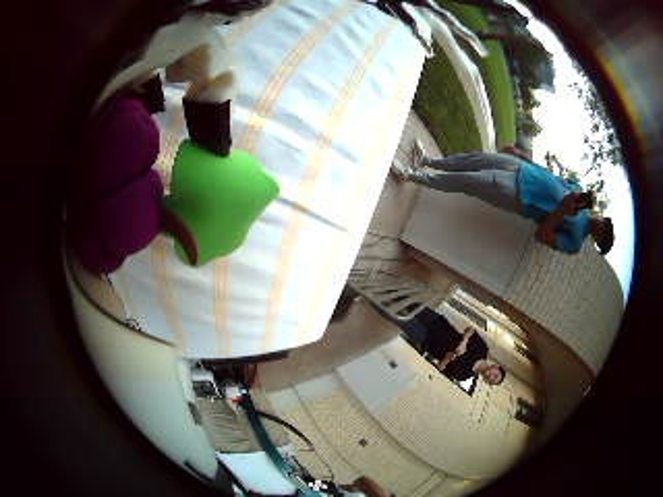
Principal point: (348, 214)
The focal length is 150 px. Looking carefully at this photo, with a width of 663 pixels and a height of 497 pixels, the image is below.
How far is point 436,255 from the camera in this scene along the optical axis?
134.5 cm

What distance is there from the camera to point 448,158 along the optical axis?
103.6cm

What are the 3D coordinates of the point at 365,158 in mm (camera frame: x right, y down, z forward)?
(22, -82, 172)

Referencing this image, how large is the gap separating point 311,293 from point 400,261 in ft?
6.164

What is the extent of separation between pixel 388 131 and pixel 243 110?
0.537 ft

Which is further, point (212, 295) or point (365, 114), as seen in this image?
point (365, 114)

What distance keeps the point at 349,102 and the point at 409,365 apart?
4.538 m

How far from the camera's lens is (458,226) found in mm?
1216

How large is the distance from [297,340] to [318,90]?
0.338 m

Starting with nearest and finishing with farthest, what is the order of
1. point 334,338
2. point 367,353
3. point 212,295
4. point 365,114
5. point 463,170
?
point 212,295 < point 365,114 < point 463,170 < point 334,338 < point 367,353

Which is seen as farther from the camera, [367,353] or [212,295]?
[367,353]

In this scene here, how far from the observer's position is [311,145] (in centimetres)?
13.2

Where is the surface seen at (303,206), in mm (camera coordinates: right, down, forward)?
(-42, -22, 150)

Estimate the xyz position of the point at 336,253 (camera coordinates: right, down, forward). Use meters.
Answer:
(-0.013, 0.032, 0.199)

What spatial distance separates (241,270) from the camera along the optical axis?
13.3 cm

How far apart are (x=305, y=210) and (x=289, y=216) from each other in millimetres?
18

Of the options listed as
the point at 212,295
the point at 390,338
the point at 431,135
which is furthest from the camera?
the point at 390,338

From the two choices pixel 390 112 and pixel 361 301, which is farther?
pixel 361 301

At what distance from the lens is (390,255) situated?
1688 millimetres

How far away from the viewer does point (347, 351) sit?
216.0cm

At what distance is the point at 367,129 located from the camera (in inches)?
6.23

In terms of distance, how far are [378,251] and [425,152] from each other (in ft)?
3.779

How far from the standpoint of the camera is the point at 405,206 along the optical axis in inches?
59.61
